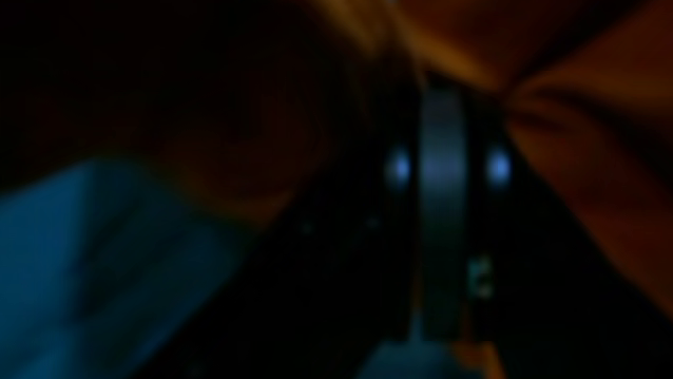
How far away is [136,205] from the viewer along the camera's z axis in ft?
0.563

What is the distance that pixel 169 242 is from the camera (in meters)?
0.171

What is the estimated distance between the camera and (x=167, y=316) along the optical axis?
179 millimetres

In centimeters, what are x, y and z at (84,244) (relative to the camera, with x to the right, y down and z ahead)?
(-7.2, 1.6, 18.4)

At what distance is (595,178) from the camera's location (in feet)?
0.413

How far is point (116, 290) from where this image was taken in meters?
0.184

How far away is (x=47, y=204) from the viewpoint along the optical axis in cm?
18.4

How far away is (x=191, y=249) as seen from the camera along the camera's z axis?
169 millimetres

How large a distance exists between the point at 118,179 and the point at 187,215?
0.022 metres

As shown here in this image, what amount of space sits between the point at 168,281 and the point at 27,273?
0.050 m

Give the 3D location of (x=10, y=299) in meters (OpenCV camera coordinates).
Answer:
(-0.100, 0.035, 0.201)

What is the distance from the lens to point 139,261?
178mm

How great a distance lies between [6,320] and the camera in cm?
20.5

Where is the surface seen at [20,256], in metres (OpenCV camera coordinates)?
(-0.094, 0.020, 0.194)
